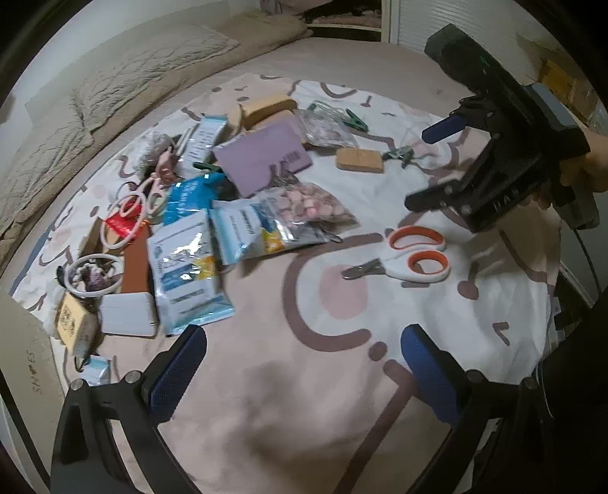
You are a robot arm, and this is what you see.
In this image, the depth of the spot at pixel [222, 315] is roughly 0.171 meters.
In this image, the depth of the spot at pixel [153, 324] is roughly 0.162 meters.
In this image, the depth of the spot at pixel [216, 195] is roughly 0.217 meters.
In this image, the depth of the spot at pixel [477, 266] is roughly 0.161 meters.
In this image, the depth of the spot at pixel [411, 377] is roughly 0.127 meters.
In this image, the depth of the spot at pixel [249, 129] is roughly 0.279 meters.
